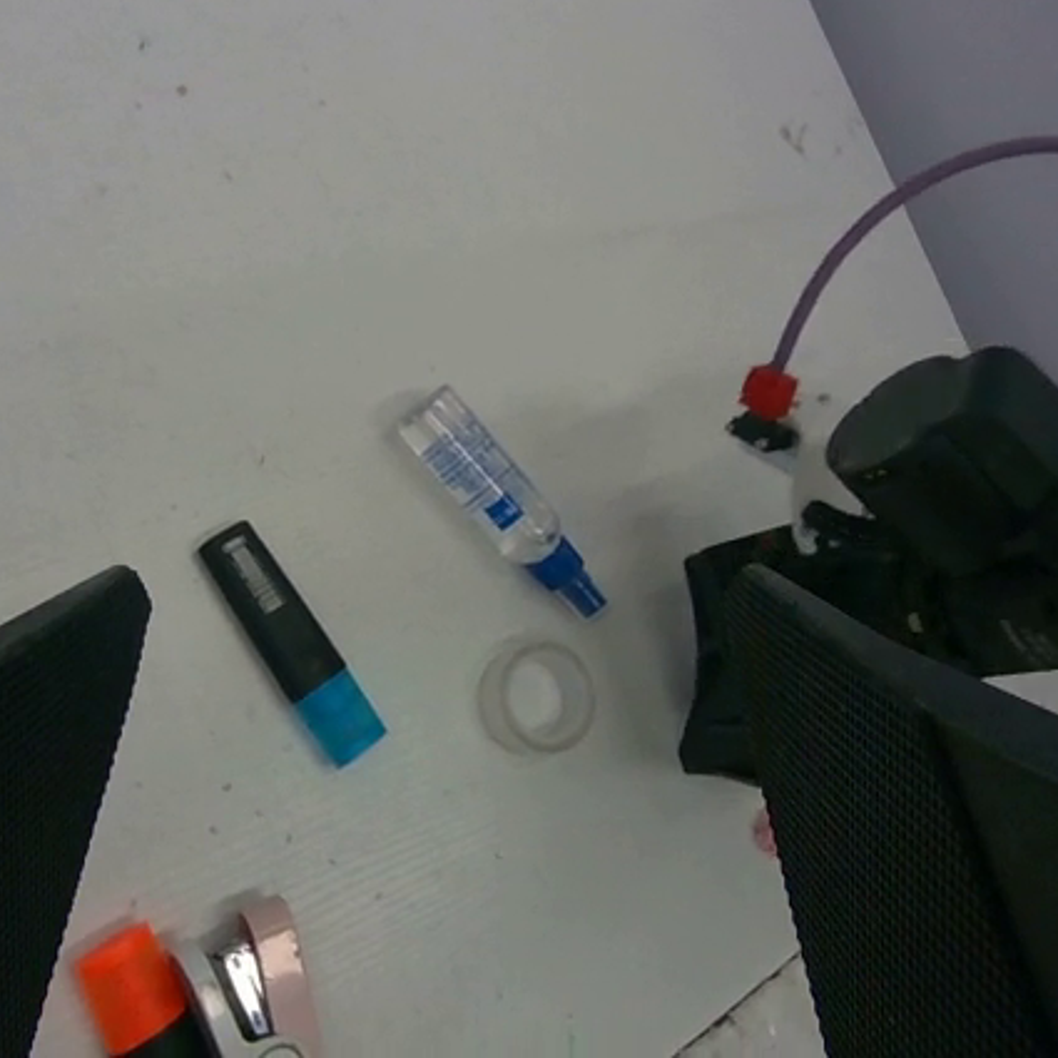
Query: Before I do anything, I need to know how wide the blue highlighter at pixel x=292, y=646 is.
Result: 2.7 centimetres.
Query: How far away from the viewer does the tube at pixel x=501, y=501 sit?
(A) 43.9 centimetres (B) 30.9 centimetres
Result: A
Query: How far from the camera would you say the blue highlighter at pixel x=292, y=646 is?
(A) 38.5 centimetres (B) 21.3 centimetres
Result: A
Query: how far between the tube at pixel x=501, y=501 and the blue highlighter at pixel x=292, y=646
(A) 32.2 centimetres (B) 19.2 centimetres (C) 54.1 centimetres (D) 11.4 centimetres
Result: D
